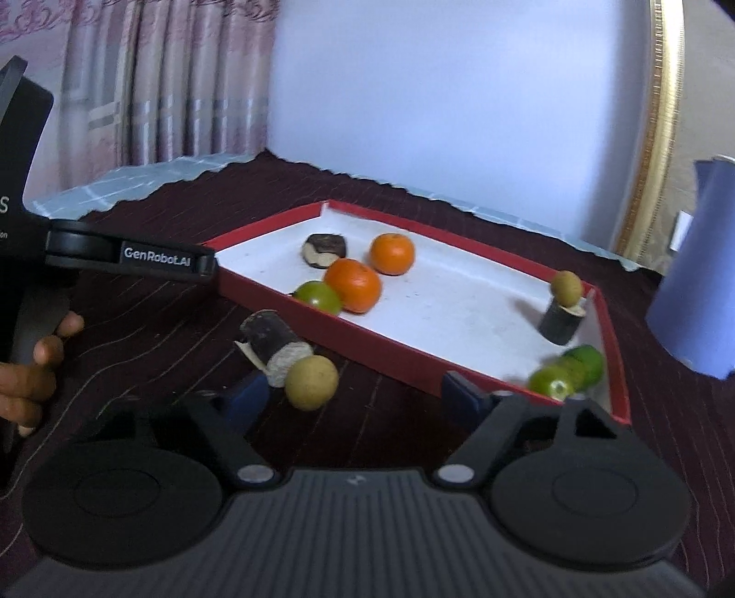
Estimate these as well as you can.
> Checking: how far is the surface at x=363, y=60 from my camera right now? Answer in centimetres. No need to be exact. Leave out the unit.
87
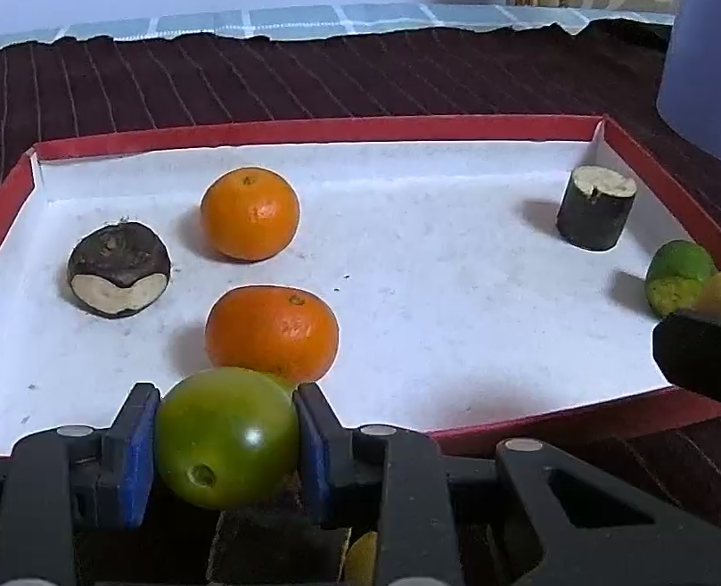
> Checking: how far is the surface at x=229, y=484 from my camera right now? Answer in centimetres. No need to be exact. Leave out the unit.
12
